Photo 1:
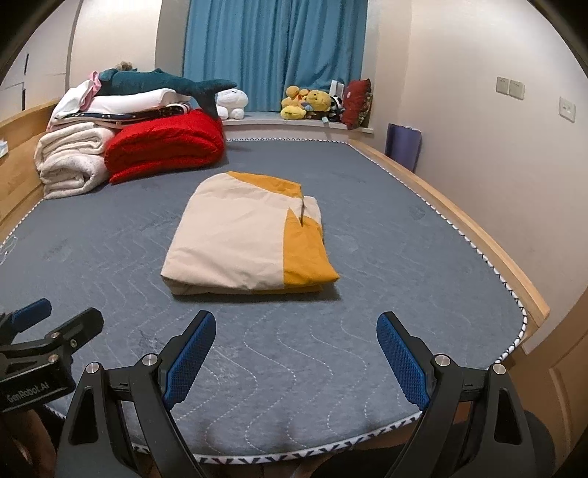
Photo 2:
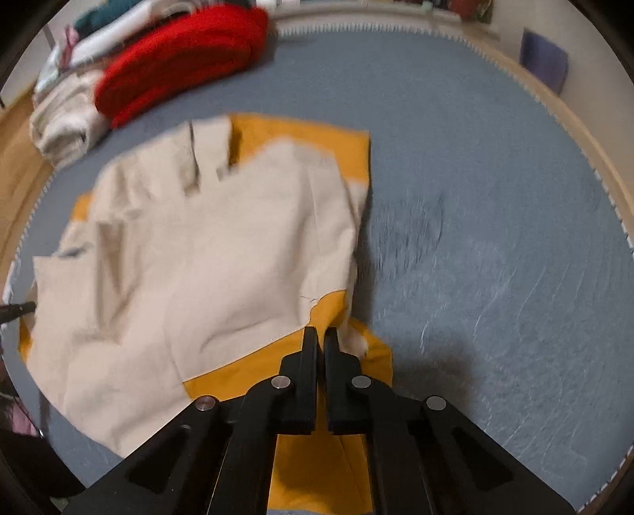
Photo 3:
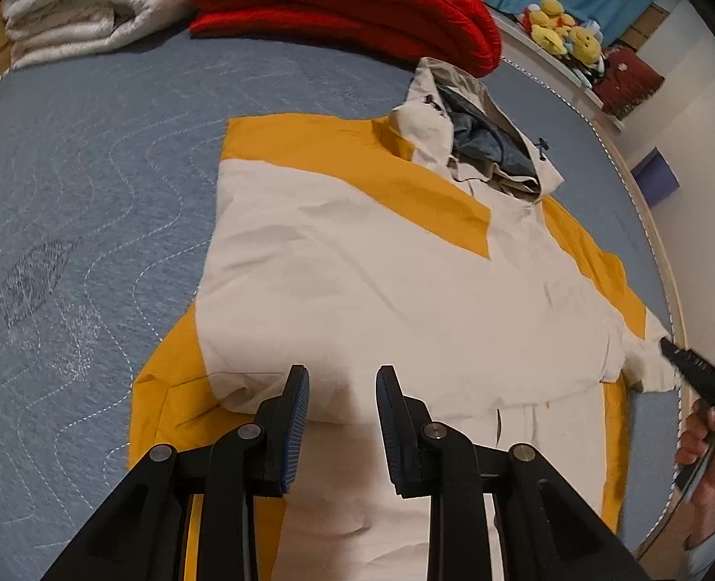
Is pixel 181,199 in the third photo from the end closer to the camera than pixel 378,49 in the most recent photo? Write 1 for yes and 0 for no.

0

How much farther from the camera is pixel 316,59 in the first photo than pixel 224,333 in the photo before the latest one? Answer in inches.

55

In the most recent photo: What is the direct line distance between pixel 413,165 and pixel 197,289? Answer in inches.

8

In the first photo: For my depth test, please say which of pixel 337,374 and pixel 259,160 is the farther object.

pixel 259,160

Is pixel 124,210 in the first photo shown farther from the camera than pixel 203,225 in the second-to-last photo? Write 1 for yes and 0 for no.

1

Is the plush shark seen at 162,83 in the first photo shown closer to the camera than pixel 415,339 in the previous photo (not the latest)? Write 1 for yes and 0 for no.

0

